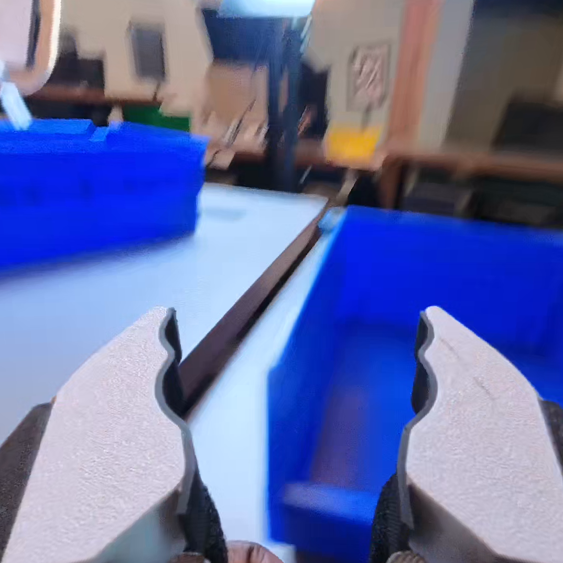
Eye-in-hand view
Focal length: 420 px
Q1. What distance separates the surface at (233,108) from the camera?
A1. 198 centimeters

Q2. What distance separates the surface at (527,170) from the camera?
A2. 159 centimeters

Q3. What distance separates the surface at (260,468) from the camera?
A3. 23 centimeters

